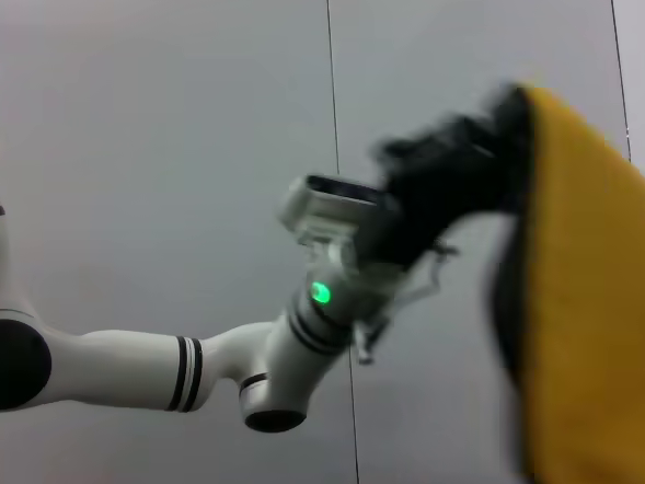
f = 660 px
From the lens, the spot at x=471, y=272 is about 0.803 meters away.
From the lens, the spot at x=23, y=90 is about 0.764 meters away.
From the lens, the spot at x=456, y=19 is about 0.842 meters away.
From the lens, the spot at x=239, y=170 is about 0.787 meters away.
